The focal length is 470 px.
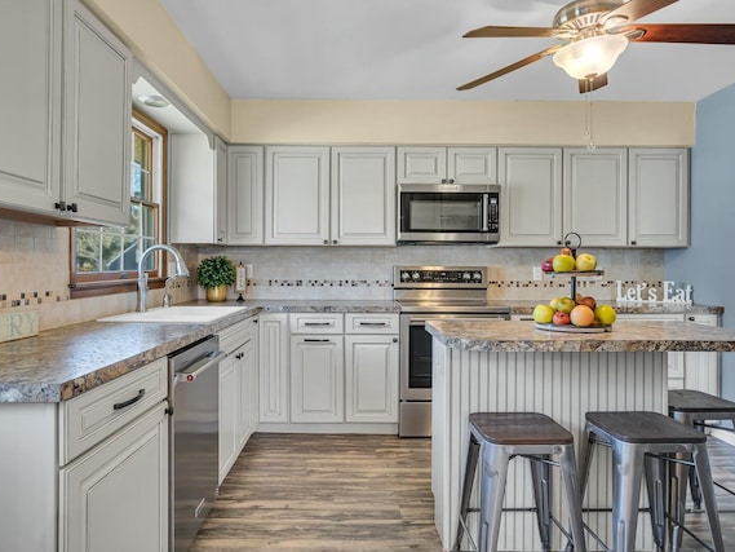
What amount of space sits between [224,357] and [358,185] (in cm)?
183

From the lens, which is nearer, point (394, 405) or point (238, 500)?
point (238, 500)

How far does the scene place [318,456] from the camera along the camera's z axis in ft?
9.65

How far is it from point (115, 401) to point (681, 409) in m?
2.15

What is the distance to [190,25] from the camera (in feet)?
8.15

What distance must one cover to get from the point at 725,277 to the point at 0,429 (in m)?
4.08

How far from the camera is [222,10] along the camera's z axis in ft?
7.71

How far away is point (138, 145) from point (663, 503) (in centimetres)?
336

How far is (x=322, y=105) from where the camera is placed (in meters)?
3.62

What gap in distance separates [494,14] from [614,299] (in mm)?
2642

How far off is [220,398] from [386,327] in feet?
4.47

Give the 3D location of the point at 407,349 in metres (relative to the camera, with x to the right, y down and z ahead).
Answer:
(0.28, 0.51, 3.32)

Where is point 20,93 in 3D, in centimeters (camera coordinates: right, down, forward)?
(-100, -53, 134)

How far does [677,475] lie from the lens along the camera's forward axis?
6.62 feet

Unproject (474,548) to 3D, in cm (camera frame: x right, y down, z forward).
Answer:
(40, 102, 179)

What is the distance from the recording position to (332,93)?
3505 millimetres

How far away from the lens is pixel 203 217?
3.33 meters

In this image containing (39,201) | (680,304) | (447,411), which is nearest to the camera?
(39,201)

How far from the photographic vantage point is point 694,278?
12.1 ft

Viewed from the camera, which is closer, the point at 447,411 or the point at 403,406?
the point at 447,411

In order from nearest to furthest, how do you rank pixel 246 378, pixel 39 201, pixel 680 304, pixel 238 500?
pixel 39 201, pixel 238 500, pixel 246 378, pixel 680 304

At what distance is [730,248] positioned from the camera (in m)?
3.36

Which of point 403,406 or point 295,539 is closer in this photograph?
point 295,539
